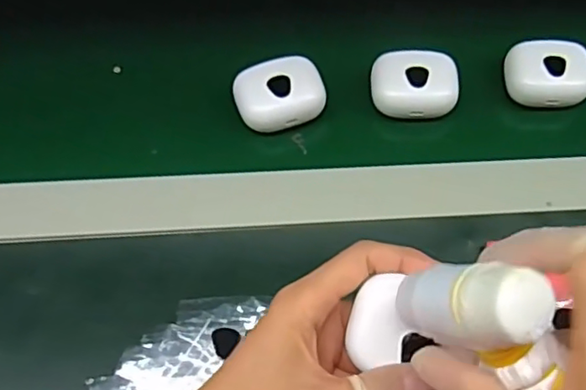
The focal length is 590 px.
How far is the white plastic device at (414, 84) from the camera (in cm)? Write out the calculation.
Endpoints: (370, 84), (459, 84)
Real size ≈ 6.1 cm
Size in the image = 459 − 370 = 89 px
Distance from the camera = focal length × real size / size in the image = 590 × 6.1 / 89 = 40.4 cm
